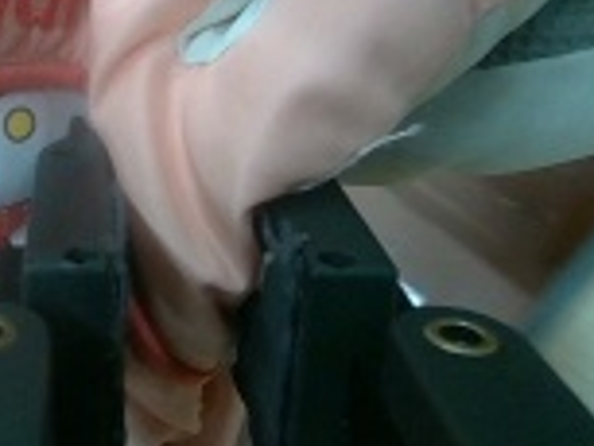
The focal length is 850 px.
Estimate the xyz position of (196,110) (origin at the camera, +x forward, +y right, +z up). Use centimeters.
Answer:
(8.1, -1.0, 1.1)

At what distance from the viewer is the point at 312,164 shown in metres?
0.082

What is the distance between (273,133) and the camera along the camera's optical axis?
0.079 meters

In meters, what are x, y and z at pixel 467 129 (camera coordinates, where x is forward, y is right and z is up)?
(0.099, 0.018, 0.010)

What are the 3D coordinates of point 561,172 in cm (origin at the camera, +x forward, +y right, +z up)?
(31.0, 8.5, 1.8)

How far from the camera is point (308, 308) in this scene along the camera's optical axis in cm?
7.6

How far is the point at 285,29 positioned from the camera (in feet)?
0.250

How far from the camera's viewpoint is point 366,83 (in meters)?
0.077

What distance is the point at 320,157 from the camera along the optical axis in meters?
0.082

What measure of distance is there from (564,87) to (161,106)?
0.042 metres

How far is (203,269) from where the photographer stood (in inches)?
3.46

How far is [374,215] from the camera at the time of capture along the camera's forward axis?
303mm

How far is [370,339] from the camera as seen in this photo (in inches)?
3.12
